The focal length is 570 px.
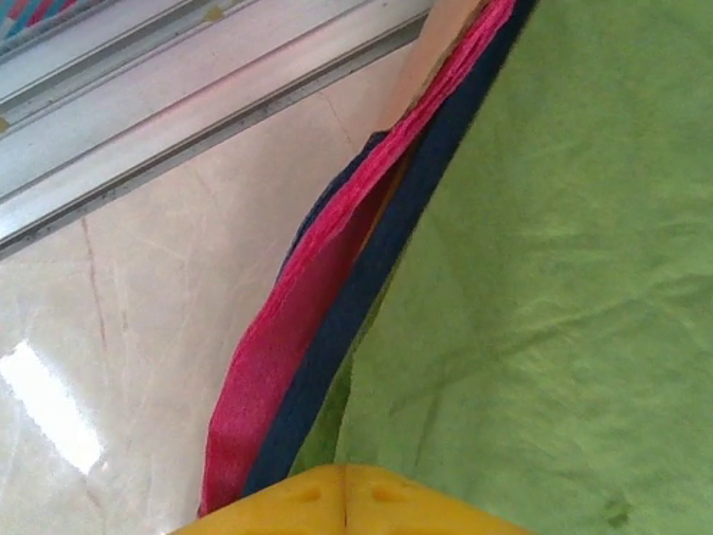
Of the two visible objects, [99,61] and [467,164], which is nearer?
[467,164]

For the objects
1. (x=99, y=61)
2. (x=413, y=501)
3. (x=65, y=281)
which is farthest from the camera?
(x=99, y=61)

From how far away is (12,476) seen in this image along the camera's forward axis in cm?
14.5

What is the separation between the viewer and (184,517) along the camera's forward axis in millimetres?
154

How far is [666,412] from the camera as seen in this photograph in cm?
10.7

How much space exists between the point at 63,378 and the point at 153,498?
1.61 inches

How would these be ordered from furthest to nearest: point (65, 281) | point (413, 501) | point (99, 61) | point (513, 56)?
1. point (99, 61)
2. point (65, 281)
3. point (513, 56)
4. point (413, 501)

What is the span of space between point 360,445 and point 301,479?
0.091 feet

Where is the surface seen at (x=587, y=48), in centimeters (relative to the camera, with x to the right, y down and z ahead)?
(4.0, -3.8, 10.0)

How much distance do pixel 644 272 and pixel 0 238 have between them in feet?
0.501

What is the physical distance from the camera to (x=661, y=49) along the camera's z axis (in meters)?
0.099

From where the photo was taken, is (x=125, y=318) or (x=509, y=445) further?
(x=125, y=318)

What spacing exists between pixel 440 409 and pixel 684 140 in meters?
0.066

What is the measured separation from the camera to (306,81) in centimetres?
15.9

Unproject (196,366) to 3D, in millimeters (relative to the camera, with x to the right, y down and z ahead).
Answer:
(-42, 26, 147)

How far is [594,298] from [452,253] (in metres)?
0.028

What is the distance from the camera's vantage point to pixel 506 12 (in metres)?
0.086

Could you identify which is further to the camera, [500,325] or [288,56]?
[288,56]

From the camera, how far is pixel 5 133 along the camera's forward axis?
173mm

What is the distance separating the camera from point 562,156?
10.4 cm

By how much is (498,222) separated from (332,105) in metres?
0.057

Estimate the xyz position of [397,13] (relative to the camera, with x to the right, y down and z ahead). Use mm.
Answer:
(11, -70, 157)

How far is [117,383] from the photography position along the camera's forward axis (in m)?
0.145
